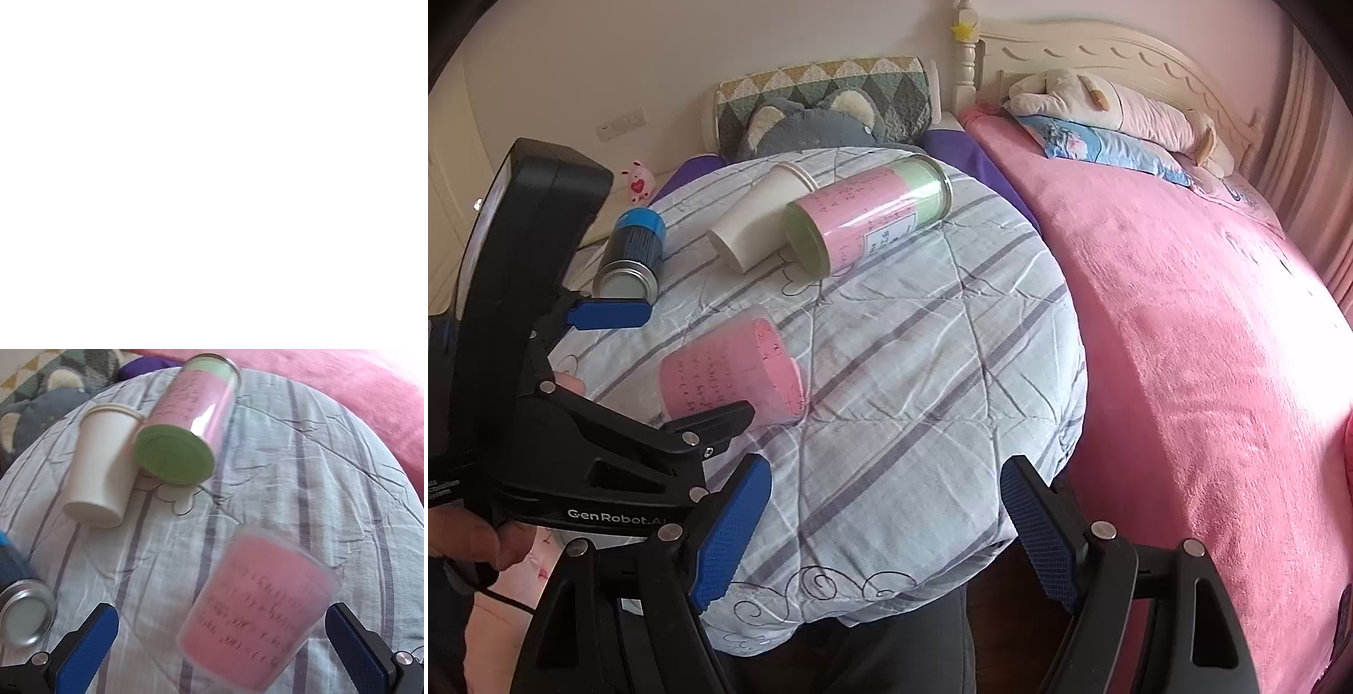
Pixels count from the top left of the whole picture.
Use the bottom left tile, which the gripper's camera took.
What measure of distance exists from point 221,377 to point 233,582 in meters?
0.18

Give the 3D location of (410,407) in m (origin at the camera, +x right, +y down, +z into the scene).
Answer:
(0.503, -0.301, 0.441)

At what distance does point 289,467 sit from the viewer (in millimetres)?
200

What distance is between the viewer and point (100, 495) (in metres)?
0.17

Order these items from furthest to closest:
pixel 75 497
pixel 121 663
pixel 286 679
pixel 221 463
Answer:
pixel 221 463, pixel 75 497, pixel 121 663, pixel 286 679

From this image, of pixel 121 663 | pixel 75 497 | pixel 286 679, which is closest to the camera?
pixel 286 679

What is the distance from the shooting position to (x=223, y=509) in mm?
193

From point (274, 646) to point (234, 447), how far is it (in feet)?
0.59

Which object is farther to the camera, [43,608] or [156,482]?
[156,482]

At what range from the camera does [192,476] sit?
199mm

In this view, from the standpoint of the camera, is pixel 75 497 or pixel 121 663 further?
pixel 75 497

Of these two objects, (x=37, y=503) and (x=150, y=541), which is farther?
(x=37, y=503)

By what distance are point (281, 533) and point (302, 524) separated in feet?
0.06

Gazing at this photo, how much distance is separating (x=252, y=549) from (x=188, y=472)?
0.350 ft

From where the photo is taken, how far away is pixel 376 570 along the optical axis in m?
0.14

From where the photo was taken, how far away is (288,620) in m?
0.10

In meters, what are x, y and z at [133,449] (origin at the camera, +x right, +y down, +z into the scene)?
(-0.065, -0.059, 0.194)

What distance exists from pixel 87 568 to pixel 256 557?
14.9cm

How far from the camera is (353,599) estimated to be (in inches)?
5.37

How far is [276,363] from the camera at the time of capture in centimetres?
60.6

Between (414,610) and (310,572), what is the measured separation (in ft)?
0.34

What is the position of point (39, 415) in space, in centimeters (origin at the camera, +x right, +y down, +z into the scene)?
(-58.1, -36.1, 63.7)

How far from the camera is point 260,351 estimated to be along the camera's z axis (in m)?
0.67
